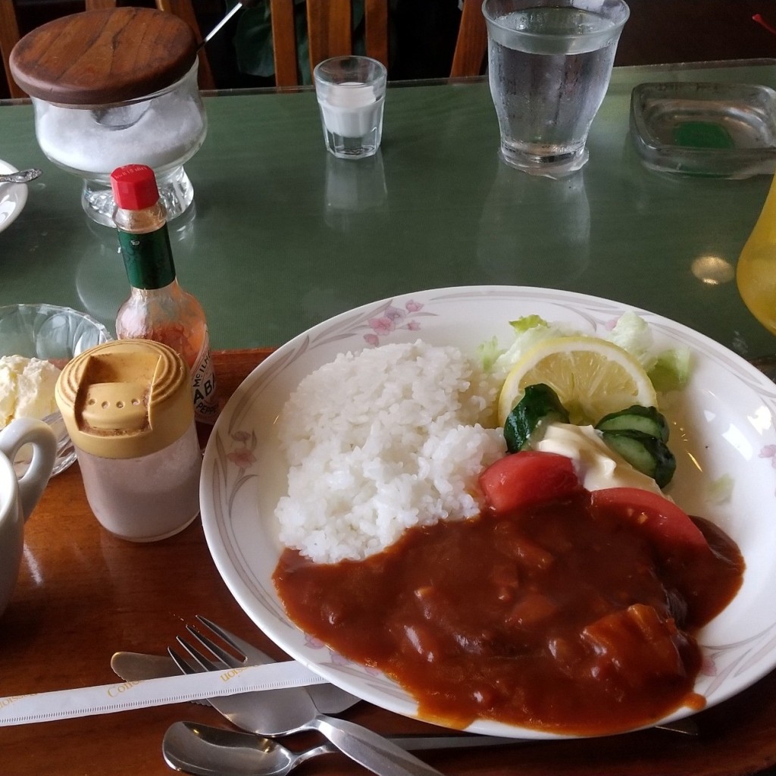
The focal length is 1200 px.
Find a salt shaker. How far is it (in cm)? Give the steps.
Position in the image: (133, 437)
Opposite edges: (111, 342), (155, 539)
Size in the image = sqrt((155 - 111)**2 + (539 - 342)**2) = 202 px
Physical size ~ 8.5 cm
Depth = focal length * physical size / size in the image = 1200 * 8.5 / 202 = 50.5 cm
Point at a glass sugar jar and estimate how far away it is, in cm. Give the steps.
Position in the image: (115, 98)
Opposite edges: (64, 17), (183, 211)
Size in the image = sqrt((183 - 64)**2 + (211 - 17)**2) = 228 px
Physical size ~ 12.8 cm
Depth = focal length * physical size / size in the image = 1200 * 12.8 / 228 = 67.4 cm
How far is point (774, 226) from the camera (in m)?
0.60
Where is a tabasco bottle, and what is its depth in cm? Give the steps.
Position in the image: (159, 283)
Opposite edges: (120, 167), (205, 420)
Size in the image = sqrt((205 - 120)**2 + (420 - 167)**2) = 267 px
Physical size ~ 12.0 cm
Depth = focal length * physical size / size in the image = 1200 * 12.0 / 267 = 53.9 cm
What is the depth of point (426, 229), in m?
0.73
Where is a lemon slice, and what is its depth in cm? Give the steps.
Position in the image: (580, 377)
Opposite edges: (508, 376), (650, 382)
Size in the image = sqrt((650 - 508)**2 + (382 - 376)**2) = 142 px
Physical size ~ 6.8 cm
Depth = focal length * physical size / size in the image = 1200 * 6.8 / 142 = 57.5 cm
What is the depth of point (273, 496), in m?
0.55
